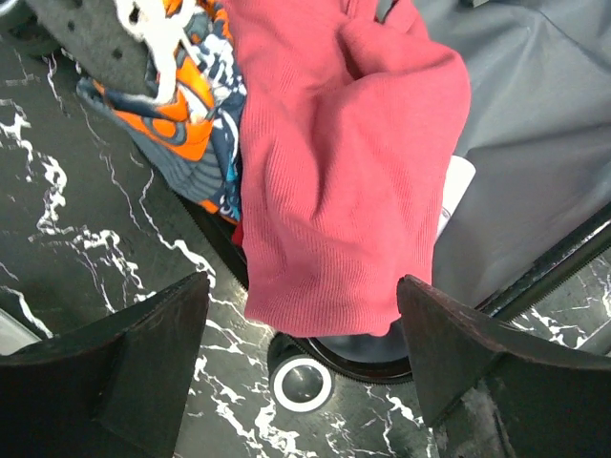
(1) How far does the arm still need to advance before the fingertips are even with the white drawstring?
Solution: 0.074 m
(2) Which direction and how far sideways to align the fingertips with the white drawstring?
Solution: left 0.056 m
